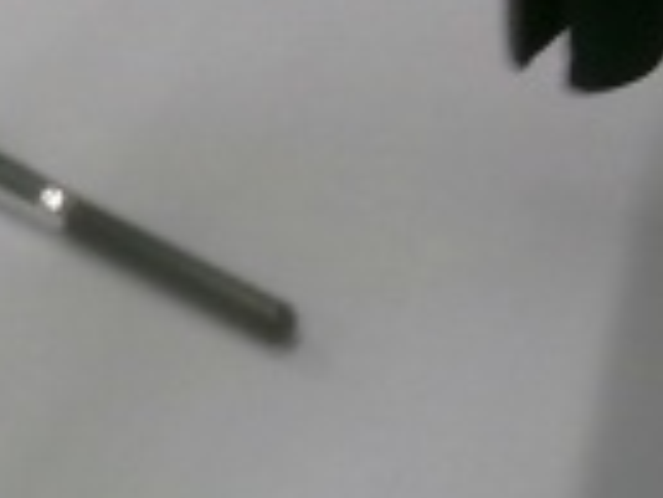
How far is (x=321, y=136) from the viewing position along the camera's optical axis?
1.238 feet

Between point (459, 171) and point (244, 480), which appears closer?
point (244, 480)

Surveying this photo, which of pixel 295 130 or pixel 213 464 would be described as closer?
pixel 213 464

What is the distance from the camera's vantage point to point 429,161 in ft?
1.236

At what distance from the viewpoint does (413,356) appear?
30.9cm

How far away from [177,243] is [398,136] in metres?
0.096

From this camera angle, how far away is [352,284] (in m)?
0.327

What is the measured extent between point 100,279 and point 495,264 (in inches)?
4.65

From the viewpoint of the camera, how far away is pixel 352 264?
333 mm

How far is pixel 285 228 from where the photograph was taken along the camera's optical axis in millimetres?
340

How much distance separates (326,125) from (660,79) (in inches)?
5.52

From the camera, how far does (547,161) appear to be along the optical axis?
387mm

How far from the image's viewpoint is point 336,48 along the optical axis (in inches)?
16.63

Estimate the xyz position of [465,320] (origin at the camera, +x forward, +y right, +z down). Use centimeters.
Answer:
(32.3, 3.6, 1.9)

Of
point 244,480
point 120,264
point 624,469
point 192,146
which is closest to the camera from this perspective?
point 244,480

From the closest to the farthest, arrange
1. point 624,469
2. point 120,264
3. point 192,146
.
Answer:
1. point 624,469
2. point 120,264
3. point 192,146

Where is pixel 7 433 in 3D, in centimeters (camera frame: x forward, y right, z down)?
(26.7, -7.9, 4.5)

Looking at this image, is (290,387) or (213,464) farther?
(290,387)

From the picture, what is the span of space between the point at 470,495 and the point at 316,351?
0.180 feet

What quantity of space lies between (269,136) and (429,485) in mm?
140

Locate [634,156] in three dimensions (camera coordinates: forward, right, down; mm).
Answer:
(396, 103, -33)

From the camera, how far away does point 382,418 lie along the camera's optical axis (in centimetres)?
29.1

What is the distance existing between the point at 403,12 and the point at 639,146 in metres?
0.109
